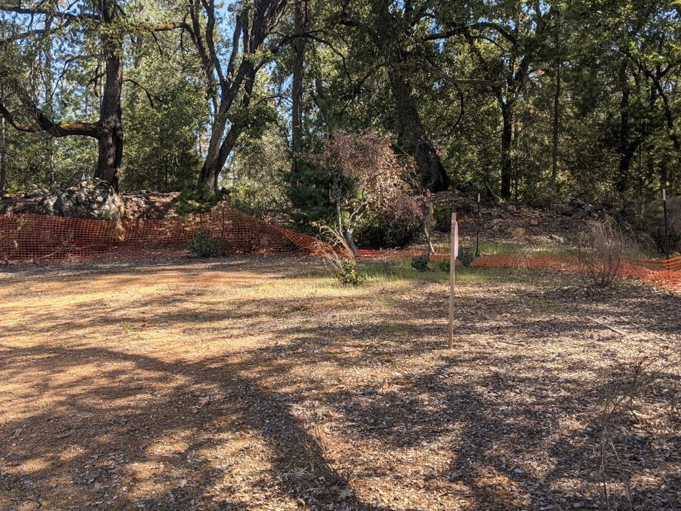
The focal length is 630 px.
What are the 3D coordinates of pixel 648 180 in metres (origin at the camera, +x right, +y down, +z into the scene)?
(11.72, -2.91, 25.42)

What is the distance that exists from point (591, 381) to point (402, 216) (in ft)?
26.1

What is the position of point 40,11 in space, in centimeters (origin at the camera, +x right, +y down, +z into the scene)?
(-801, -651, 1589)

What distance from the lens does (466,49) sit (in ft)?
84.3

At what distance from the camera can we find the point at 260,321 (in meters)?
8.23

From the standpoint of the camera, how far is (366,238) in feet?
56.2

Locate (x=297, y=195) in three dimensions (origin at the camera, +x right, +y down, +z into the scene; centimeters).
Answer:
(-119, -165, 1744)

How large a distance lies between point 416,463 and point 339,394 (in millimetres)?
1318

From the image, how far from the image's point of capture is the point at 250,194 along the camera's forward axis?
24494mm

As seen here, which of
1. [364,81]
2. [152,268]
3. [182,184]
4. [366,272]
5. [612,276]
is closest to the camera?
[612,276]

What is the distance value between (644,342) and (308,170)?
11710 millimetres

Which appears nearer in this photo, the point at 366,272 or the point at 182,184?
the point at 366,272

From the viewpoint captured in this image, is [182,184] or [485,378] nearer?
[485,378]

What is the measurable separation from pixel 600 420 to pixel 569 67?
19504 millimetres

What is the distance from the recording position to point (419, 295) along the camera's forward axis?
946cm

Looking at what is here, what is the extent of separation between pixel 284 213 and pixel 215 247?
8.42ft

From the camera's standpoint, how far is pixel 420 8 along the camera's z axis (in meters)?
15.8

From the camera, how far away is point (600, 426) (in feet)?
15.0

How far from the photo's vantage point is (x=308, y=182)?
1737cm

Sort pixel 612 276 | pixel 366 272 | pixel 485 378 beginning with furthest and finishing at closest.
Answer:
pixel 366 272 > pixel 612 276 > pixel 485 378

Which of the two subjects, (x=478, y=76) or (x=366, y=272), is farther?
(x=478, y=76)

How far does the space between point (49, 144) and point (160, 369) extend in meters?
24.4

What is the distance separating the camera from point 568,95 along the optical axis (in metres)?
25.8
